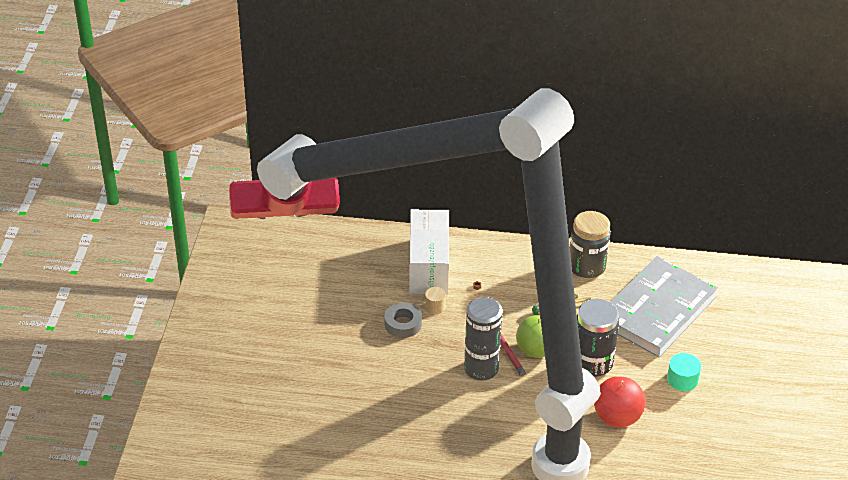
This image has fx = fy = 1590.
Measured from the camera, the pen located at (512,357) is 2.4 meters away.
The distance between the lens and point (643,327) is 2.5 meters.
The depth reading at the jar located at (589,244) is 2.5 meters.
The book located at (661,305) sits 2.5 meters from the camera.
